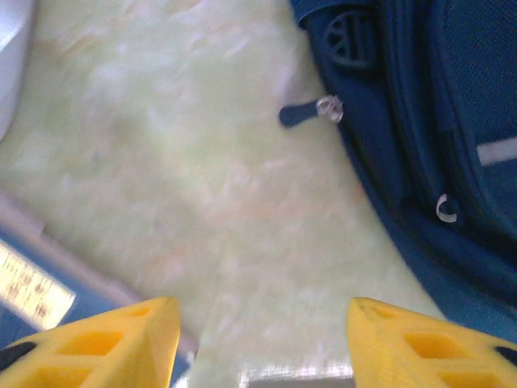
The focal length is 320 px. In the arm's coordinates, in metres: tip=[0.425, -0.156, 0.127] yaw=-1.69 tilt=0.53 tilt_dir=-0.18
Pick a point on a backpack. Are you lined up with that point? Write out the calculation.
Backpack: at (453, 121)
Where the gripper would land: (257, 243)
Offset right in the image ≈ 0.094 m
Offset up in the image ≈ 0.067 m
Image right, in the arm's axes = (cos(yaw), sin(yaw)) = (cos(-1.69), sin(-1.69)) = (-0.119, -0.993)
Image up, in the arm's axes = (-sin(yaw), cos(yaw)) = (0.993, -0.119)
Move = offset right · image right + offset up · image up = 0.094 · (-0.119, -0.993) + 0.067 · (0.993, -0.119) = (0.055, -0.101) m
Target = tip + move = (0.425, -0.156) + (0.055, -0.101) = (0.480, -0.257) m
Distance to move = √(0.055² + (-0.101)²) = 0.115 m
Lined up (within 0.02 m)? 0.115 ≥ 0.02, so no
